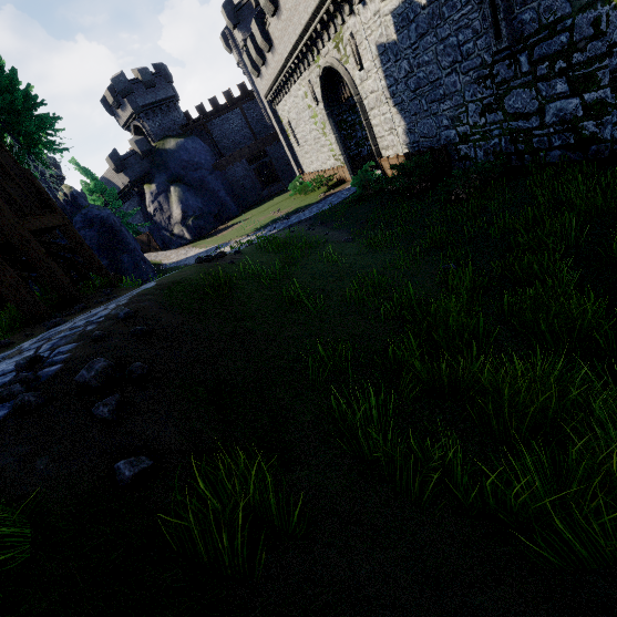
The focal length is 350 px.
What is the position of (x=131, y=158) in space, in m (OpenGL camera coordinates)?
(-19.78, 16.67, -41.02)

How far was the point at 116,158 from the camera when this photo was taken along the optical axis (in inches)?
1602

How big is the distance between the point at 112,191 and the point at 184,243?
8.51 m

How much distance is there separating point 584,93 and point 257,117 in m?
44.9

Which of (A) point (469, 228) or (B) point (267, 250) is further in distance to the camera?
(B) point (267, 250)

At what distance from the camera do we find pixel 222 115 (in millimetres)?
46210

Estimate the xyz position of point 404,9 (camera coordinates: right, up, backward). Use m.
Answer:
(3.45, 10.62, -13.07)

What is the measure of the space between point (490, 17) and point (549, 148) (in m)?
3.98

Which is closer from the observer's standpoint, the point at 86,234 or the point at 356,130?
the point at 86,234

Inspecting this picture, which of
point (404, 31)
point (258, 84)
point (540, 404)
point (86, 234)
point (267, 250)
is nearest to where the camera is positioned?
point (540, 404)

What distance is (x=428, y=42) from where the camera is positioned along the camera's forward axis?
12.8m

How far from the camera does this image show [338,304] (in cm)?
625

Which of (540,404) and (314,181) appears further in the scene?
(314,181)

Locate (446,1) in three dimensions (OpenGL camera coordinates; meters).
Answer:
(4.29, 9.45, -11.31)

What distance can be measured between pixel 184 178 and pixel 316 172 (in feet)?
55.5

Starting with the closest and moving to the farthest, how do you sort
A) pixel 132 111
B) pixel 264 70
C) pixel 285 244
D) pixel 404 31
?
1. pixel 285 244
2. pixel 404 31
3. pixel 264 70
4. pixel 132 111

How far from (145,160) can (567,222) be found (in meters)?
44.2

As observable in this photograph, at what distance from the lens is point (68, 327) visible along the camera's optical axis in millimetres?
4974

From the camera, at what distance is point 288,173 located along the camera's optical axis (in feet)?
143

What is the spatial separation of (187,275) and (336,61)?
17.7 metres

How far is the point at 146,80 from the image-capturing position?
132 feet

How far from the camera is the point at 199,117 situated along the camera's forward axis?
4322 cm

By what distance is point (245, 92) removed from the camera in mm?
46995
